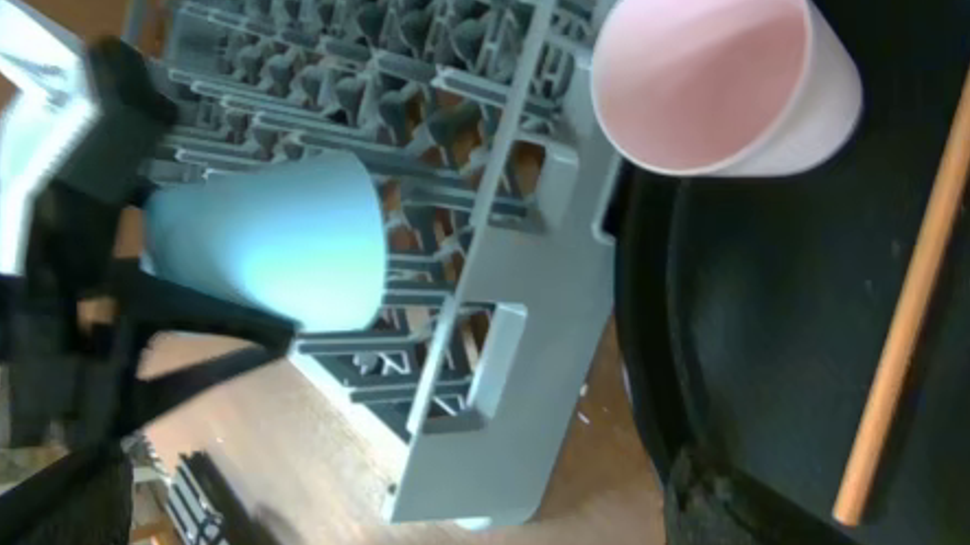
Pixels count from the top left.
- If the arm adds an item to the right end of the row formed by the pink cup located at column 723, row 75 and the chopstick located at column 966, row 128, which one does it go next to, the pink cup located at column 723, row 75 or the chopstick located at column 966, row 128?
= the chopstick
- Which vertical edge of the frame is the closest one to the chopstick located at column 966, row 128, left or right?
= right
